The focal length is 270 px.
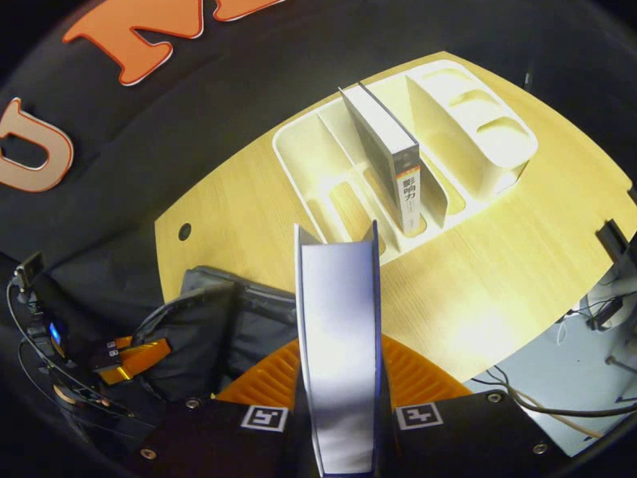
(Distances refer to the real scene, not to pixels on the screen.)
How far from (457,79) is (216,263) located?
0.651 m

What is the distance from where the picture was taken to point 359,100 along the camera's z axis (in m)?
0.249

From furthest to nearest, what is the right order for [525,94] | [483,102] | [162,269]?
1. [162,269]
2. [525,94]
3. [483,102]

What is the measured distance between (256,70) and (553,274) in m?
0.724

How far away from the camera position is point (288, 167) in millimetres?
406

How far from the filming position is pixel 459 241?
1.235 ft

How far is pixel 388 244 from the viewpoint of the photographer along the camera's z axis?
0.427 m

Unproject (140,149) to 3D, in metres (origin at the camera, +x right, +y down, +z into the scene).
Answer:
(-0.435, -0.241, 0.480)

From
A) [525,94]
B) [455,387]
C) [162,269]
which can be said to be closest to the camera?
[455,387]

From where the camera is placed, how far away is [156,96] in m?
0.378

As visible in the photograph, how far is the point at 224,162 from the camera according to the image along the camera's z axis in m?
0.689

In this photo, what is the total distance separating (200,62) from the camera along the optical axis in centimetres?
35.5

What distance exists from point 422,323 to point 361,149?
1.221ft

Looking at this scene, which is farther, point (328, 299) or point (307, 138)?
point (307, 138)

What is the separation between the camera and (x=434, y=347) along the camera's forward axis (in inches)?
13.47

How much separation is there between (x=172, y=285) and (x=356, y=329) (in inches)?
27.17

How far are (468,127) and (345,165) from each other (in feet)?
0.853

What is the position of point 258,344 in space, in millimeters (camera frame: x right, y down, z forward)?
(-112, 216, 428)

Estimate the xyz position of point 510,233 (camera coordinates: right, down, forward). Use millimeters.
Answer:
(314, -10, 341)

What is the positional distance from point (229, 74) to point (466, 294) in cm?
65.3

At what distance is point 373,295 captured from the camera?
0.109 meters

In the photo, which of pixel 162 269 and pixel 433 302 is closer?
pixel 433 302
